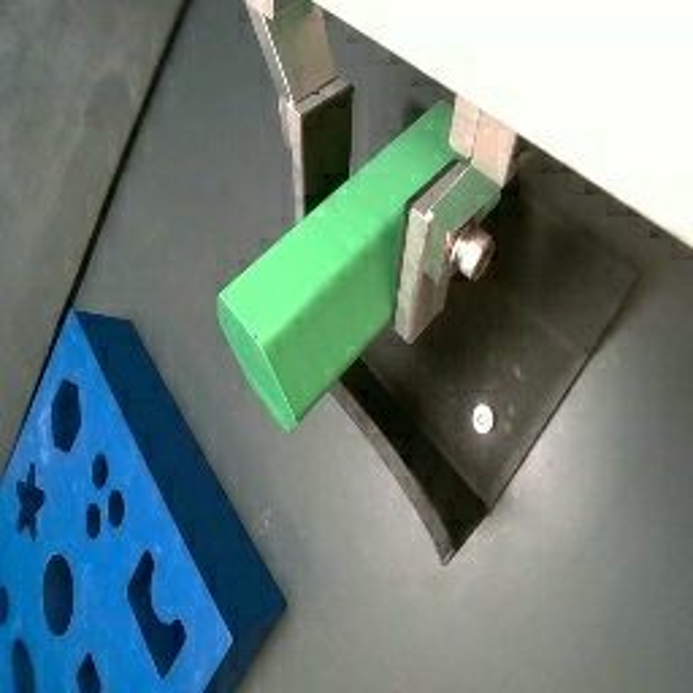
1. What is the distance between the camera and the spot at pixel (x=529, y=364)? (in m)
0.202 metres
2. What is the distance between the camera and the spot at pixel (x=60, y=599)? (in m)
0.325 metres
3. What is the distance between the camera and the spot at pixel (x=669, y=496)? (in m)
0.178 metres
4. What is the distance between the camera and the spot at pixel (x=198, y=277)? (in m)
0.328 metres
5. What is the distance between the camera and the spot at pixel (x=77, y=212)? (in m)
0.386 metres
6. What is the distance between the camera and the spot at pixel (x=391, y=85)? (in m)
0.258 metres
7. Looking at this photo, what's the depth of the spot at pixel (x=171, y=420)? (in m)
0.314 metres
